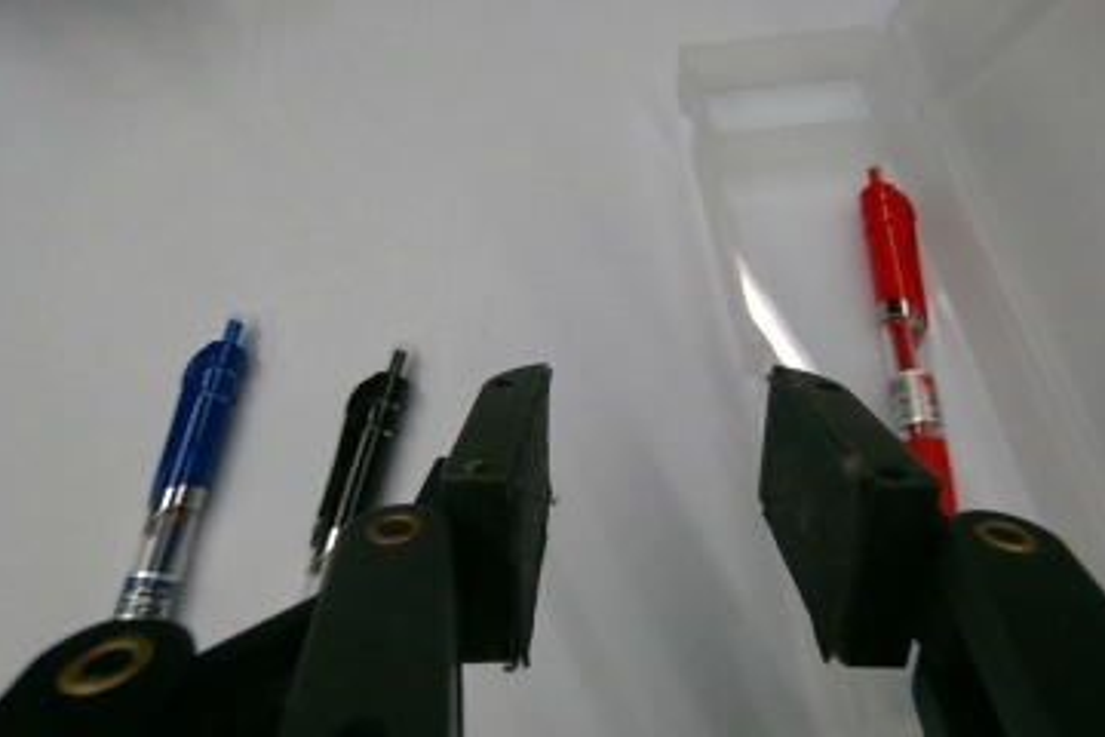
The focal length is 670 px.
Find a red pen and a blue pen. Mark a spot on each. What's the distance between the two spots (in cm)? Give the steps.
Red pen: pixel (882, 204), depth ≈ 20.8 cm
Blue pen: pixel (216, 373), depth ≈ 19.1 cm
Gap in the image plane ≈ 20.6 cm
Depth gap = 20.8 − 19.1 = 1.7 cm
Total distance = √(gap in the image plane² + depth gap²) = √(20.6² + 1.7²) = 20.7 cm
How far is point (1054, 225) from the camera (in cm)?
21.4
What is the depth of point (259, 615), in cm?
17.0
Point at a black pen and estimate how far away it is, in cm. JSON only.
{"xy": [379, 397], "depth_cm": 18.7}
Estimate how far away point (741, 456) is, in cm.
18.5
